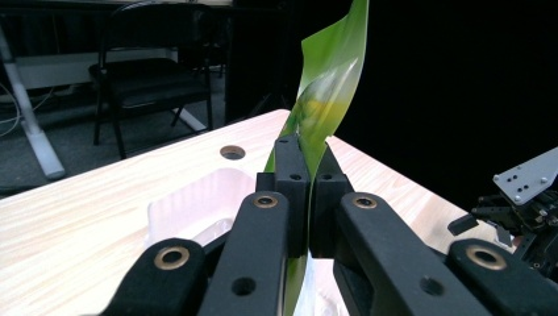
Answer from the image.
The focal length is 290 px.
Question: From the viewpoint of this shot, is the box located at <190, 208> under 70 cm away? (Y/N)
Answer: Y

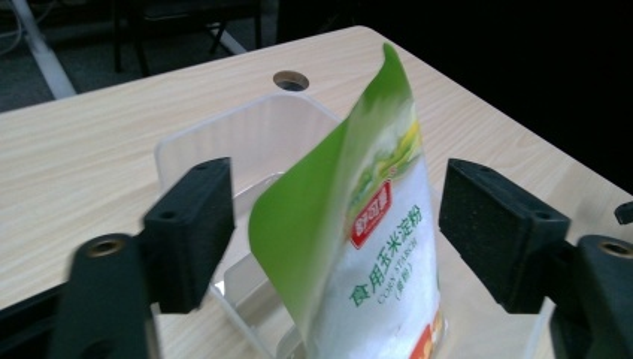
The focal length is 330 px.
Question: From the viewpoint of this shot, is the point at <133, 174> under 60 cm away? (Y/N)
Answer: Y

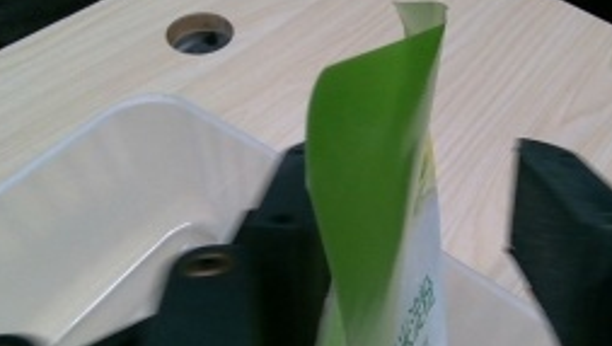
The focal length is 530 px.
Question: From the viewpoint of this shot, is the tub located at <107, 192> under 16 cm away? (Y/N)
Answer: N

